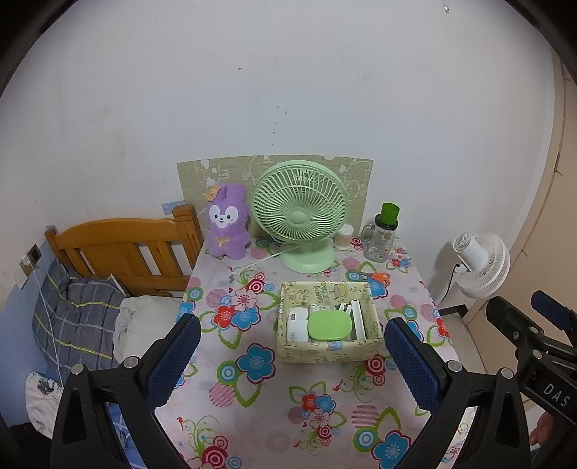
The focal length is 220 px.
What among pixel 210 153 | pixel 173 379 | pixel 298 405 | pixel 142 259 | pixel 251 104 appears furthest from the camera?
pixel 142 259

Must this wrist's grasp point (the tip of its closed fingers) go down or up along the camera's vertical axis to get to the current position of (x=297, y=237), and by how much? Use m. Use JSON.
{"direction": "up", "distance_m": 0.069}

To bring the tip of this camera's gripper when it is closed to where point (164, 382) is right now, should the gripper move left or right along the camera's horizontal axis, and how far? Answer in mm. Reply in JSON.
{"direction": "left", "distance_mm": 50}

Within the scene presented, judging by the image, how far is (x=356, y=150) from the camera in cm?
58.3

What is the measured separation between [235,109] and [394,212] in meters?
0.52

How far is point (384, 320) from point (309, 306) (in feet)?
0.64

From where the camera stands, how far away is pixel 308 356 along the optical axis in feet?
1.28

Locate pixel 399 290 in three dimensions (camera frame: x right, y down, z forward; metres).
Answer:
(0.311, 0.109, 0.580)

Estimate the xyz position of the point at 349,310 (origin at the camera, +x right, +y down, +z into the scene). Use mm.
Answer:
(132, 130, 474)

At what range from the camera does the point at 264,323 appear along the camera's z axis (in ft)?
1.67

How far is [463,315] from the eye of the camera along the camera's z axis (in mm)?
1236

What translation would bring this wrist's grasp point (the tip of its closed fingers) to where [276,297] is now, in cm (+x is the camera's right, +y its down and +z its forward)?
(-3.8, 8.1, 43.7)

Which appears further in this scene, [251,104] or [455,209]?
[455,209]

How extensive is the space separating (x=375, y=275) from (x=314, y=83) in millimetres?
568

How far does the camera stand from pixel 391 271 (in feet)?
2.09

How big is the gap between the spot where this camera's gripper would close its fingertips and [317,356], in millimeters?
314

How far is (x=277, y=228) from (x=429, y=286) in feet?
3.18

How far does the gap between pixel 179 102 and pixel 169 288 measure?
29.07 inches

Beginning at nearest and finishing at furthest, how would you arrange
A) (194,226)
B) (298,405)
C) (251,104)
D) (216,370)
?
(298,405), (216,370), (251,104), (194,226)

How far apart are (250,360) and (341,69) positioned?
743mm

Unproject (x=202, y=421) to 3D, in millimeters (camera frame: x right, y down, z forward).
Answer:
(-176, 334, 316)

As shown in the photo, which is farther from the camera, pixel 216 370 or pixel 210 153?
pixel 210 153

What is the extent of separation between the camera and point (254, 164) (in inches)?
23.58

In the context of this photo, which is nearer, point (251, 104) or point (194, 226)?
point (251, 104)

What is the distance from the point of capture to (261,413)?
0.34 m

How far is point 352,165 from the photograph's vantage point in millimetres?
613

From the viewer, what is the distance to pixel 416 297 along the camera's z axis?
55.7 cm
